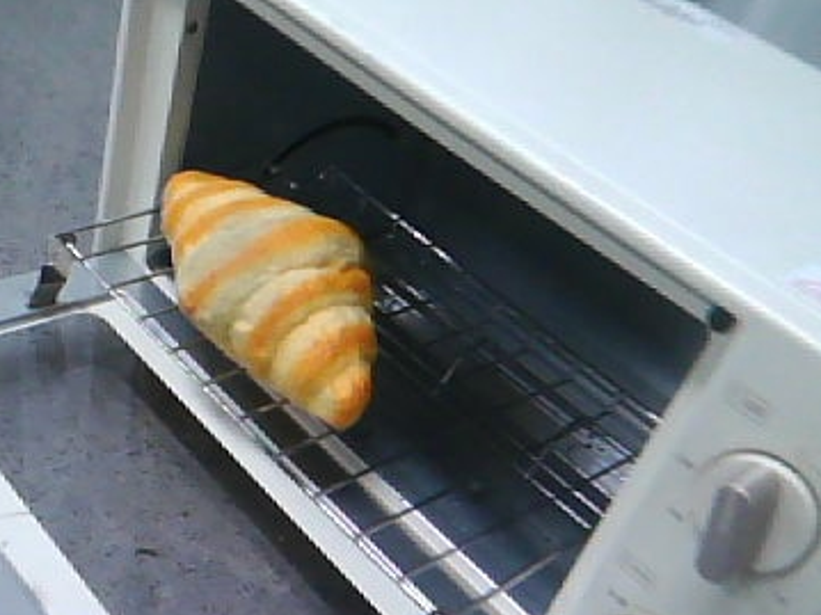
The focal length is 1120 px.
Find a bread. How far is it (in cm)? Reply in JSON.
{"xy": [275, 282], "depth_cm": 42.1}
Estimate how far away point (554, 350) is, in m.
0.542
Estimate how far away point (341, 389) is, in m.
0.412
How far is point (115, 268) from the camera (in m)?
0.534
